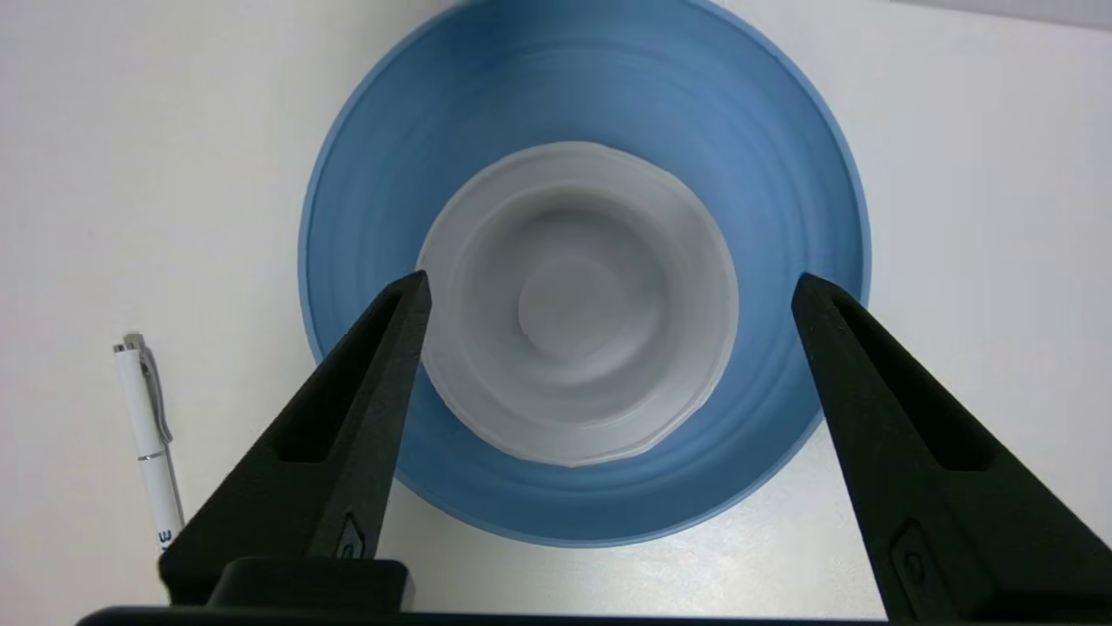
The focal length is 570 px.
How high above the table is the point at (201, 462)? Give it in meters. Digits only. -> 0.000
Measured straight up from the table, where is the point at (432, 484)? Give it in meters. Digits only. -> 0.025
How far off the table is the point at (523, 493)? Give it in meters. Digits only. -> 0.020
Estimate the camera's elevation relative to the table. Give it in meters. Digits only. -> 0.232
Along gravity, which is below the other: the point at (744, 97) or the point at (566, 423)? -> point at (744, 97)
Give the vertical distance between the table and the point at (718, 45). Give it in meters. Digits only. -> 0.021
